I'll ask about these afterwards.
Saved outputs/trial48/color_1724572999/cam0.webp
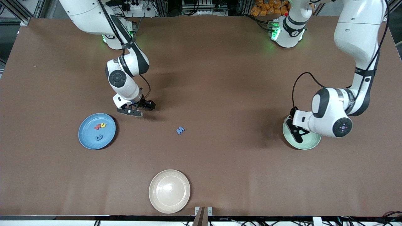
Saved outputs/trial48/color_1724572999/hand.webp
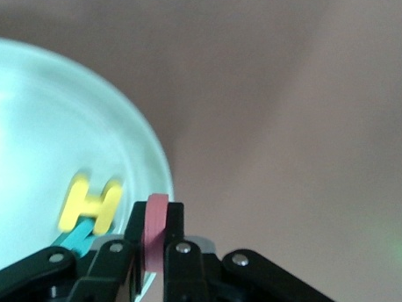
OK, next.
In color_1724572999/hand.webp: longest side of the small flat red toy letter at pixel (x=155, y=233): 2.9cm
